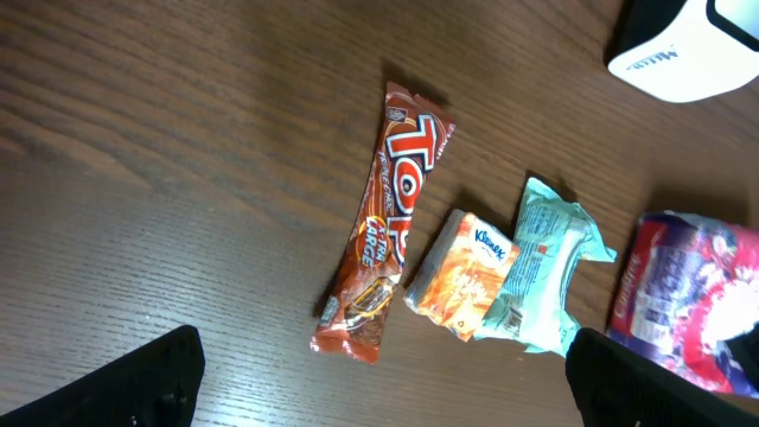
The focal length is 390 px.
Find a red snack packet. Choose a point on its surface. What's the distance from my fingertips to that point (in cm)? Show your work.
Where the fingertips would meet: at (378, 350), depth ≈ 9.5 cm
Red snack packet: at (418, 129), depth ≈ 22.6 cm
Ahead = object depth − fingertip depth = 22.6 − 9.5 = 13.1 cm
Right of the fingertips ≈ 2.2 cm
Down from the fingertips ≈ -8.3 cm
Total distance = √(ahead² + right² + down²) = √(13.1² + 2.2² + (-8.3)²) = 15.7 cm
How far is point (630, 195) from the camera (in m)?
0.321
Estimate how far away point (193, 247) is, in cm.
22.9
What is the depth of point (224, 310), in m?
0.239
